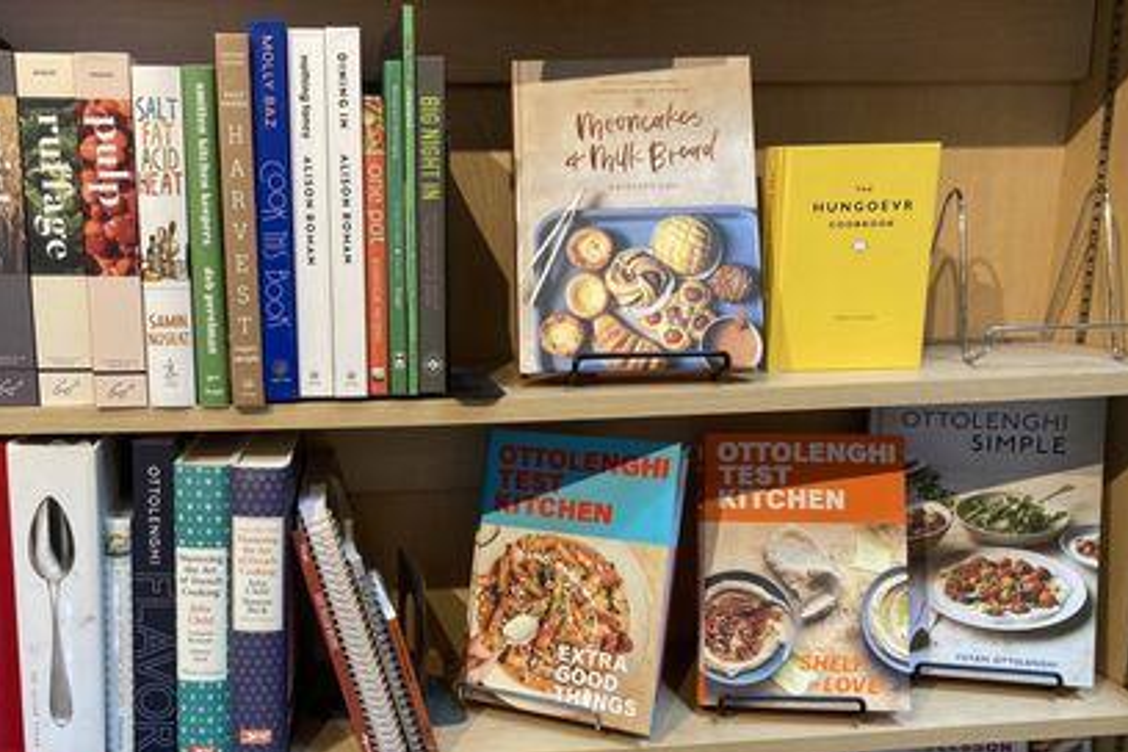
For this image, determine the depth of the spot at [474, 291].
About 152.3 centimeters.

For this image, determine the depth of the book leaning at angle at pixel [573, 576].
About 145.4 centimeters.

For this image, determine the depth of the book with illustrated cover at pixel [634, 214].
About 137.4 centimeters.

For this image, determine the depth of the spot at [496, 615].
About 147.8 centimeters.

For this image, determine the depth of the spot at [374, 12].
About 146.1 centimeters.

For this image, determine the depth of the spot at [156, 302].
About 128.8 centimeters.

